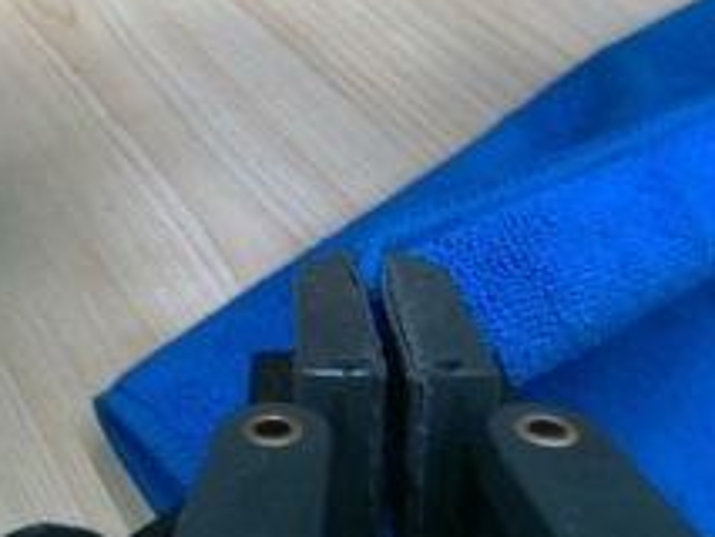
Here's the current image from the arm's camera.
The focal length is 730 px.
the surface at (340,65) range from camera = 0.25m
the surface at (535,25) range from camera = 0.27m
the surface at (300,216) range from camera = 0.21m
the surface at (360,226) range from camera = 0.21m
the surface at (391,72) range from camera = 0.25m
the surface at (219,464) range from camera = 0.06m
